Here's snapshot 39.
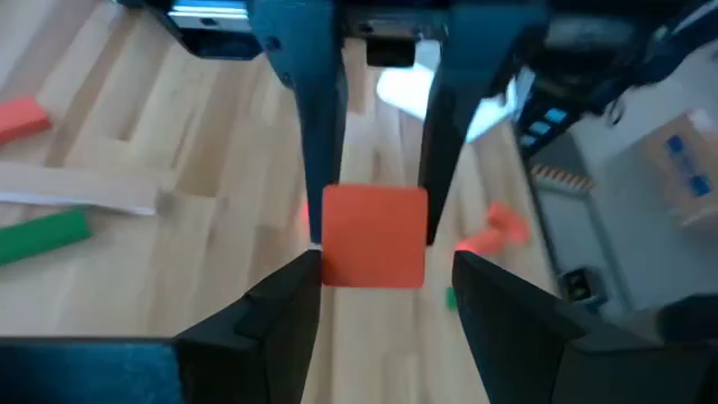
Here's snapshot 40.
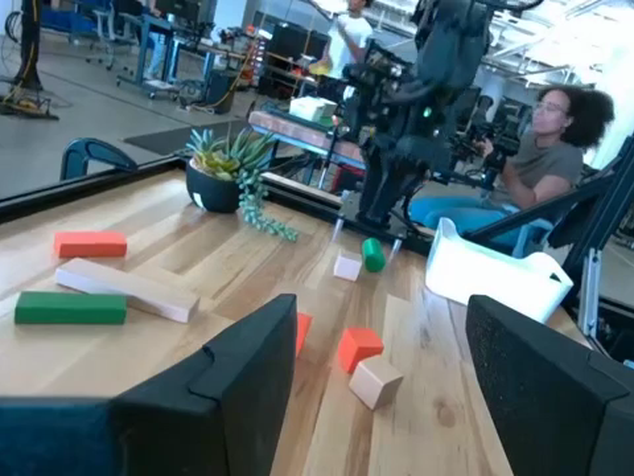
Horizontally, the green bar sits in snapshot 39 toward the left.
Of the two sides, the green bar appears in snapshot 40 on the left.
